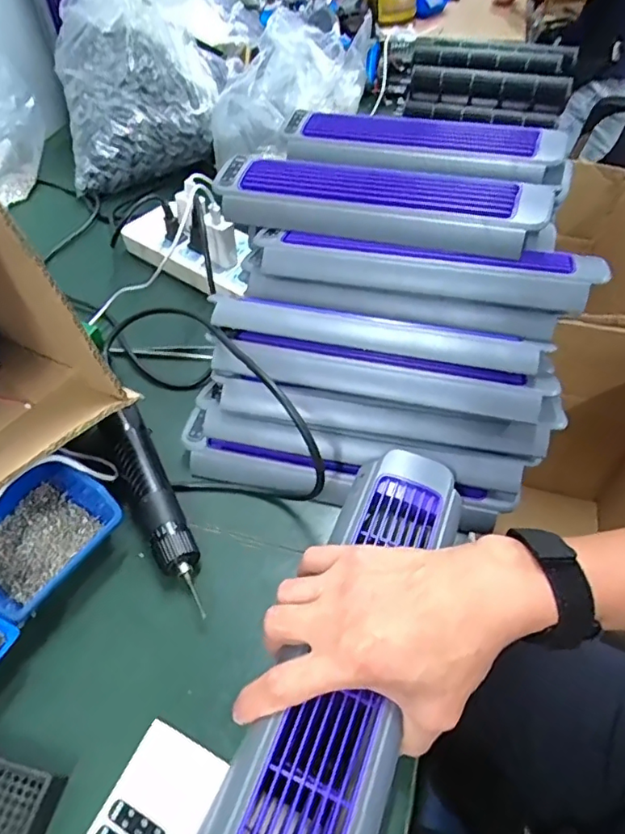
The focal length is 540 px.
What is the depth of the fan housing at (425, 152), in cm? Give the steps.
Edge pixels: (284, 129), (565, 158)
Real size ≈ 29.3 cm
Size in pixels = √((565 - 284)² + (158 - 129)²) = 282 px
Depth = focal length · real size / size in pixels = 540 · 29.3 / 282 = 56.1 cm
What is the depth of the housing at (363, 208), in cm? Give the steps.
Edge pixels: (215, 190), (551, 225)
Real size ≈ 29.4 cm
Size in pixels = √((551 - 215)² + (225 - 190)²) = 338 px
Depth = focal length · real size / size in pixels = 540 · 29.4 / 338 = 47.0 cm
